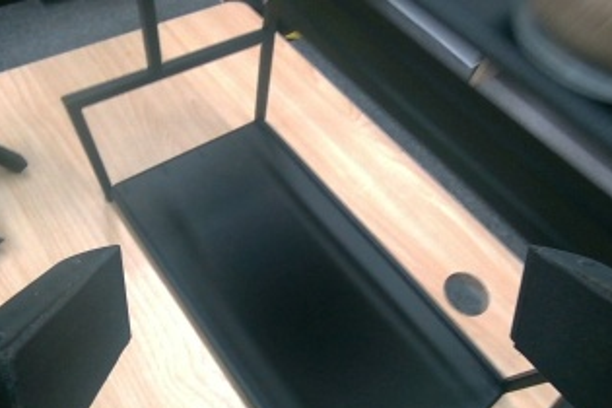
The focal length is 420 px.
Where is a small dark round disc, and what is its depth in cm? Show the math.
Location: (467, 292)
Edge pixels: (449, 276), (482, 309)
Apparent span = √((482 − 449)² + (309 − 276)²) = 47 px
Actual span ≈ 4.6 cm
Depth = focal length × actual span ÷ apparent span = 420 × 4.6 ÷ 47 = 41.1 cm
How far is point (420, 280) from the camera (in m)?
0.433
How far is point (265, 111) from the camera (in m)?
0.484
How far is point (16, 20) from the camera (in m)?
1.478
